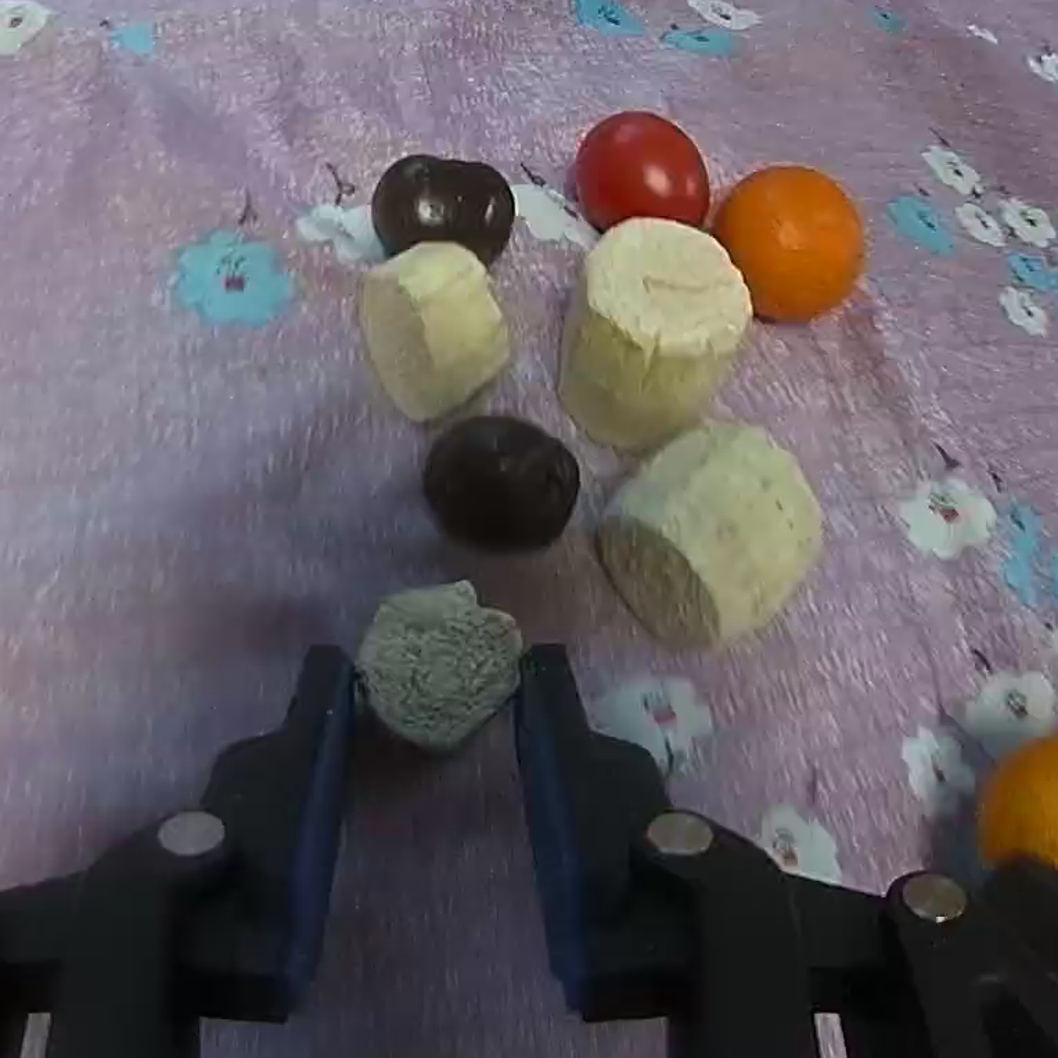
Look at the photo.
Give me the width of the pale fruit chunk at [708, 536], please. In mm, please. 37 millimetres
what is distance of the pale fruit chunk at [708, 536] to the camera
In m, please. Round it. 0.12 metres
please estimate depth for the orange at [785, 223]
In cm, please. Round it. 16 centimetres
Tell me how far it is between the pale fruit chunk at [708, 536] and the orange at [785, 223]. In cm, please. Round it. 8 centimetres
